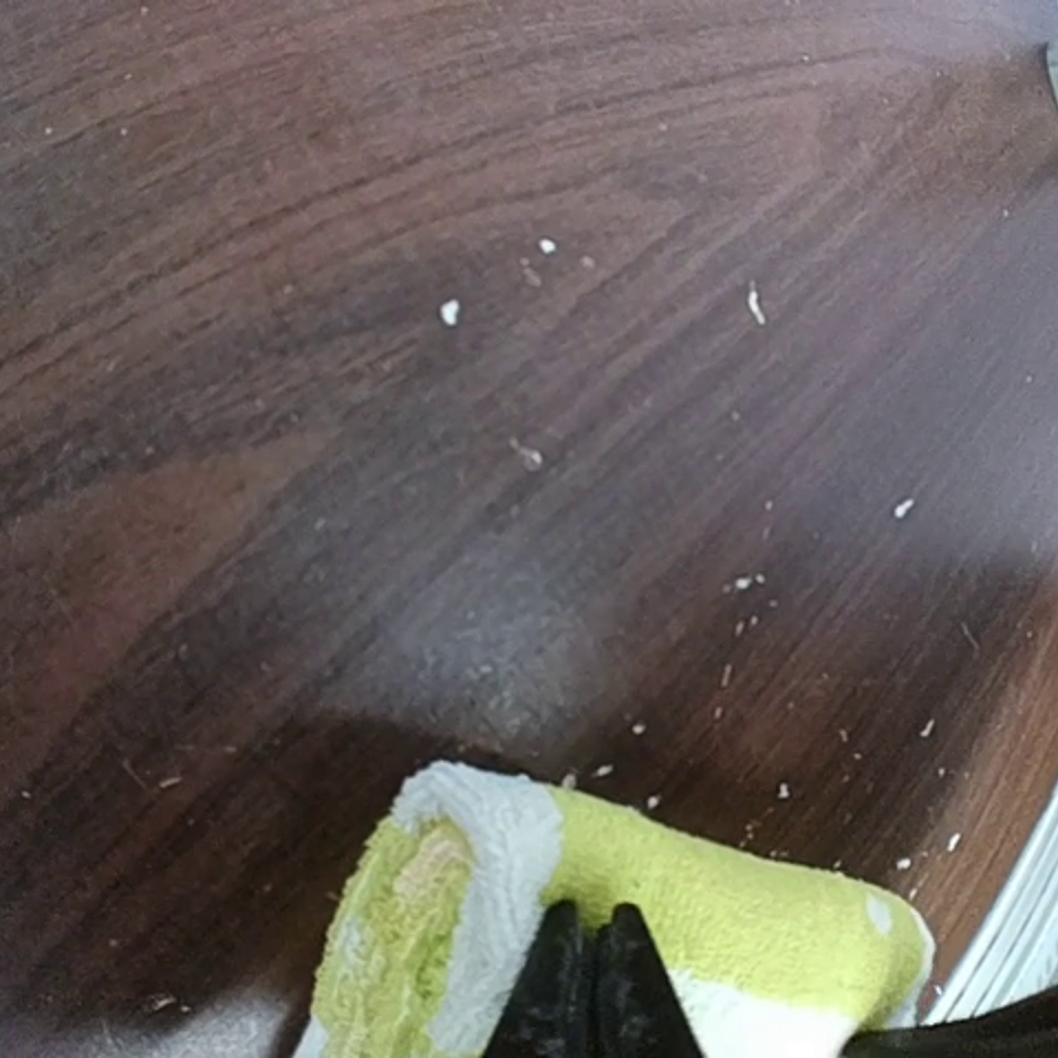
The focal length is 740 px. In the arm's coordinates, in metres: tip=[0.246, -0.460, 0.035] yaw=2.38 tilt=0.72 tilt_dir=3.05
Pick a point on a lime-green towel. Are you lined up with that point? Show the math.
Lime-green towel: at (790, 957)
Spot straight below the gripper: (502, 870)
Offset right in the picture ≈ 0.034 m
Offset up in the picture ≈ -0.014 m
Picture right, in the arm's axes = (cos(yaw), sin(yaw)) = (cos(2.38), sin(2.38)) = (-0.724, 0.690)
Picture up, in the arm's axes = (-sin(yaw), cos(yaw)) = (-0.690, -0.724)
Move = offset right × picture right + offset up × picture up = 0.034 × (-0.724, 0.690) + (-0.014) × (-0.690, -0.724) = (-0.015, 0.034) m
New position = tip + move = (0.246, -0.460) + (-0.015, 0.034) = (0.231, -0.426) m
Length of the move = √((-0.015)² + 0.034²) = 0.037 m
Lined up (within 0.02 m)? 0.037 ≥ 0.02, so no
